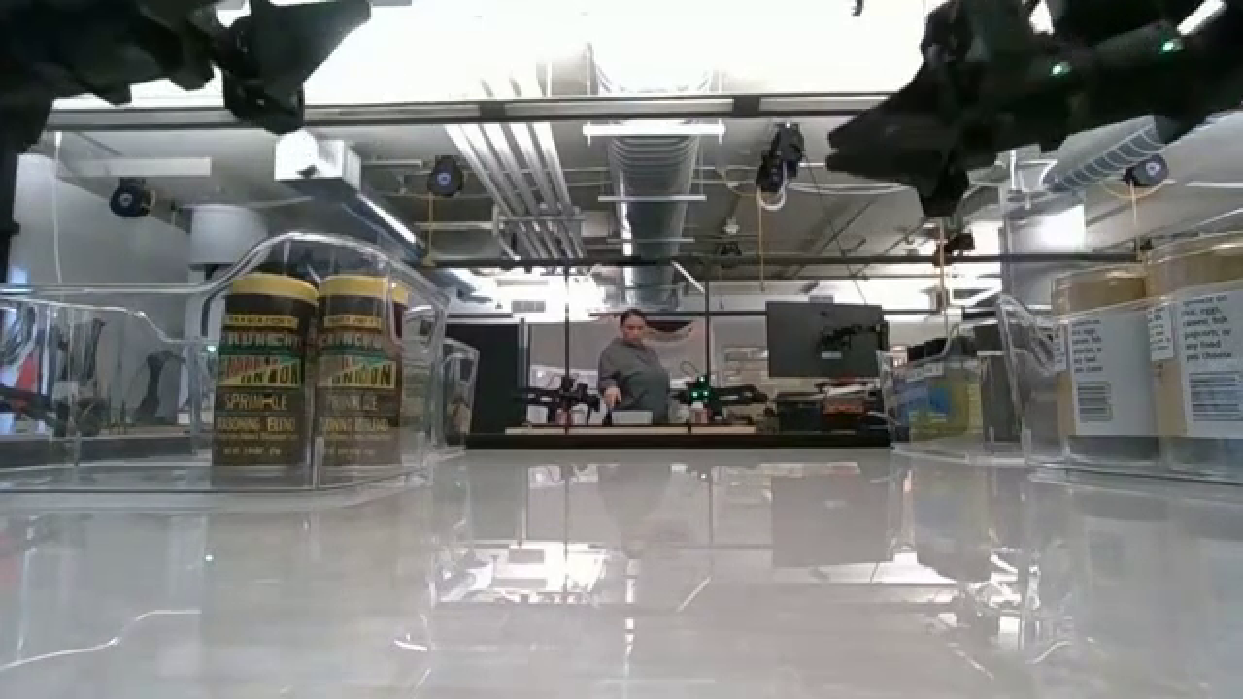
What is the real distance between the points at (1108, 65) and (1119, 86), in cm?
1.5
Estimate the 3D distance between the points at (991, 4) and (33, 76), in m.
0.490
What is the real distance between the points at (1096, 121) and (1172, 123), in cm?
4.6
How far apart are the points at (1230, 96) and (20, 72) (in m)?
0.681
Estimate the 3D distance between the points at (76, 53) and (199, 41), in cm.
5.2
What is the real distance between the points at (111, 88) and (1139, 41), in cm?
57.9
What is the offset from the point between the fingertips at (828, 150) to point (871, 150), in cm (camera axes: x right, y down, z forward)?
3.3, -0.2, 0.8
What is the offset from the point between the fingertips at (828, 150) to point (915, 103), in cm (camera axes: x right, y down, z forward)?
4.4, -1.9, -3.6
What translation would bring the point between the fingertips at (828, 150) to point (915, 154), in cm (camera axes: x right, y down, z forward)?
6.2, 0.2, 0.3
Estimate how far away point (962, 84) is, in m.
0.376
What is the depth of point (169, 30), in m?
0.310
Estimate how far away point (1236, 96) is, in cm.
39.6
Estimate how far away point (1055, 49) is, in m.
0.392
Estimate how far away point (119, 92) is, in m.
0.338
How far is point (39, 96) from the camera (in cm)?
32.5
